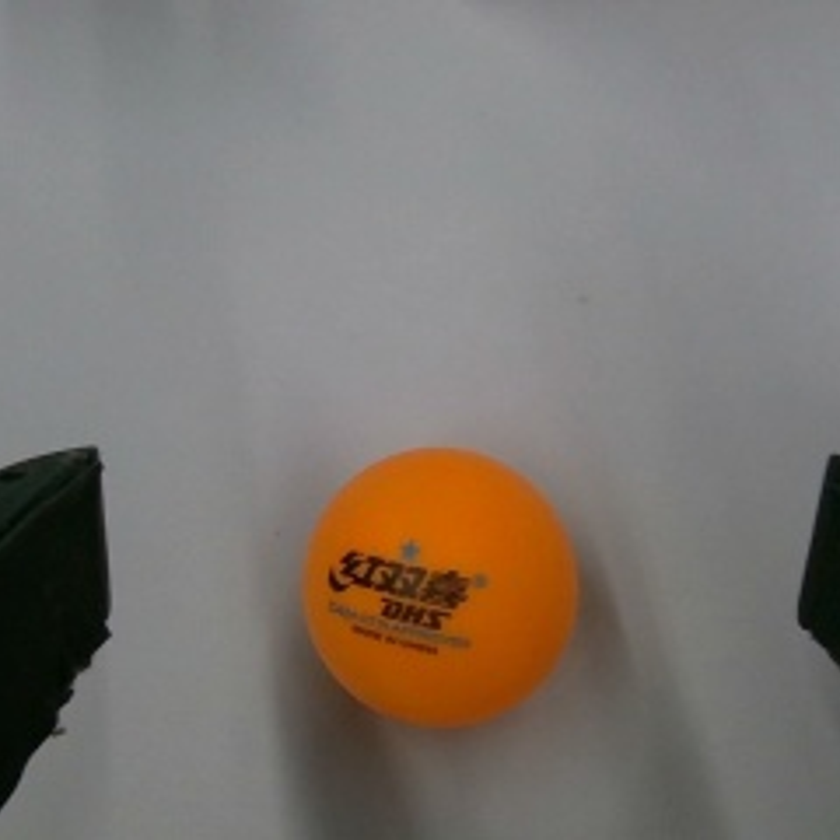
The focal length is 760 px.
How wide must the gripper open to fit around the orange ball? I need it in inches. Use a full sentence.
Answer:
The span of the orange ball from edge to edge is 1.5 inches.
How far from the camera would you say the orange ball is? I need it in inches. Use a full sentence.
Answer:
Measured from the camera, the orange ball is 3.8 inches away.
